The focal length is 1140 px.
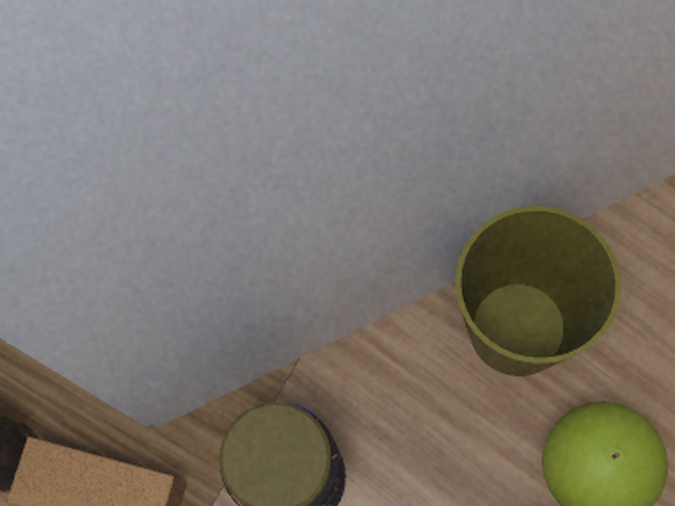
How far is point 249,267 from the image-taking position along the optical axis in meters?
0.520

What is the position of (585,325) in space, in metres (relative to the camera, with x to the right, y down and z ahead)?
(0.144, 0.043, 0.673)

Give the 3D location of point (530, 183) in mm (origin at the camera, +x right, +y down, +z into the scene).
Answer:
(102, -37, 614)

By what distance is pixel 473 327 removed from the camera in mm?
622

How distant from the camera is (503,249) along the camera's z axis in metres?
0.681

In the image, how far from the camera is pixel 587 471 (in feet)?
2.122

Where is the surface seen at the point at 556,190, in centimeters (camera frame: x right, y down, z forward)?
(12.4, -3.5, 65.3)

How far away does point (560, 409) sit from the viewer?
72.0 cm

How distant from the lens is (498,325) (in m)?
0.733

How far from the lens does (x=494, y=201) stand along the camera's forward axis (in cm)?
61.3

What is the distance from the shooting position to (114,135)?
34.6 centimetres

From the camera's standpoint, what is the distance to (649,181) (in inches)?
29.21

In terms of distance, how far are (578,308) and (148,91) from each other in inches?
16.68
